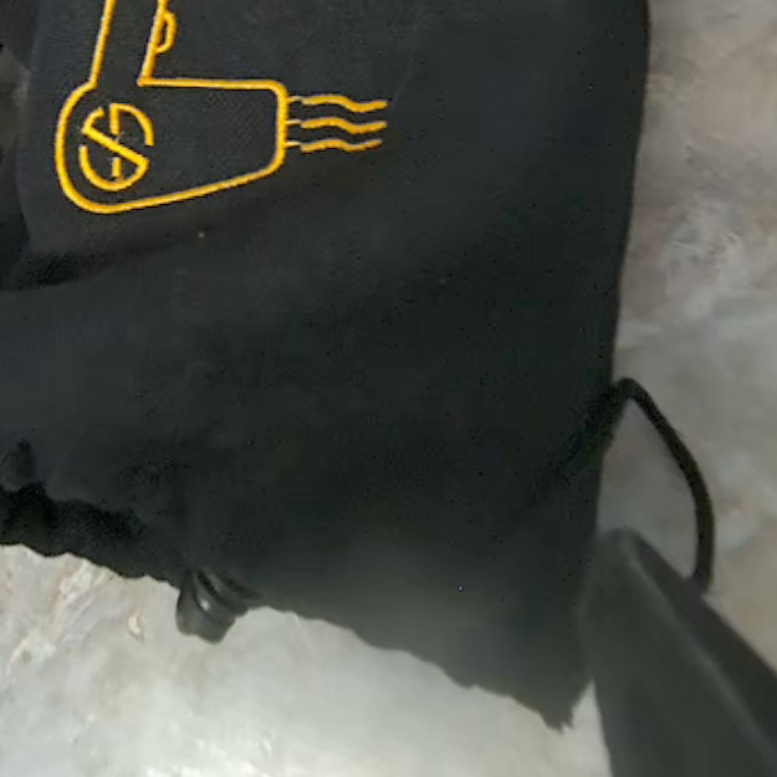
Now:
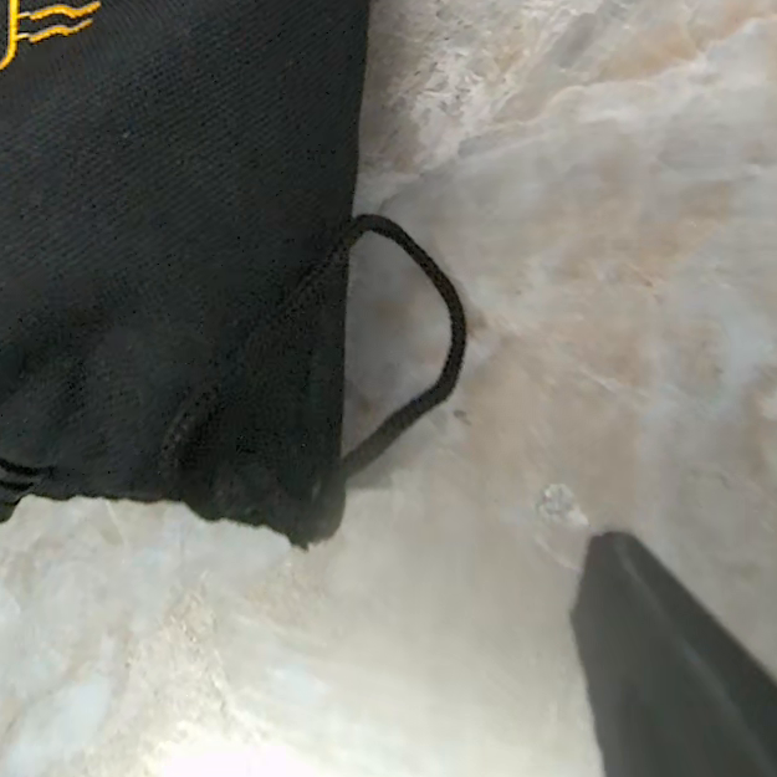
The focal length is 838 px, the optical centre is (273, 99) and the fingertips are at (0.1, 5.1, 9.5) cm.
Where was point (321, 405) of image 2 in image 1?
[578, 574]
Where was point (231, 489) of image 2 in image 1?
[480, 651]
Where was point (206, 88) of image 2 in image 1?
[492, 229]
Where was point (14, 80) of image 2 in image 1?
[279, 187]
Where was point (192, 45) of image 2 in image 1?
[479, 181]
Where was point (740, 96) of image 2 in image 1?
out of view
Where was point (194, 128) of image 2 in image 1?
[476, 269]
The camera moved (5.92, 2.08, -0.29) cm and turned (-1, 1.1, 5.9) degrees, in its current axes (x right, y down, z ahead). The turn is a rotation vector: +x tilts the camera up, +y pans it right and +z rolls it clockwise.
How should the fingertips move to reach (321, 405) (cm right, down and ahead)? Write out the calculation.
Match in image 1: (578, 574)
Lens distortion: small
Corrected for the turn = (578, 574) rotated by (1, -1.1, -5.9) degrees = (603, 519)
Parallax in x = 603 − 321 = 282 px
Pixels from centre = 603 − 273 = 330 px
Depth = (focal length × move right − pixels from centre × move ahead) ÷ parallax = (838 × 5.92 − 330 × (-0.29)) ÷ 282 = (4960.96 − (-95.7)) ÷ 282 = 5056.66 ÷ 282 = 17.9 cm
Right of the camera ≈ 1.0 cm
Down from the camera ≈ 6.1 cm
Offset = (right, down, depth) − fingertips = (1.0, 6.1, 17.9) − (0.1, 5.1, 9.5) = (0.9, 1.0, 8.4) cm
Would the fingertips close on that exact spot? no
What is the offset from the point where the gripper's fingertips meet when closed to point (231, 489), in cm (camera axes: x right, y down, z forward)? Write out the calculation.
Match in image 1: (480, 651)
Lens distortion: small
Corrected for the turn = (480, 651) rotated by (1, -1.1, -5.9) degrees = (515, 605)
Parallax in x = 515 − 231 = 284 px
Pixels from centre = 515 − 273 = 242 px
Depth = (focal length × move right − pixels from centre × move ahead) ÷ parallax = (838 × 5.92 − 242 × (-0.29)) ÷ 284 = (4960.96 − (-70.18)) ÷ 284 = 5031.14 ÷ 284 = 17.7 cm
Right of the camera ≈ -0.9 cm
Down from the camera ≈ 7.7 cm
Offset = (right, down, depth) − fingertips = (-0.9, 7.7, 17.7) − (0.1, 5.1, 9.5) = (-1.0, 2.6, 8.2) cm
Would the fingertips close on that exact spot? no
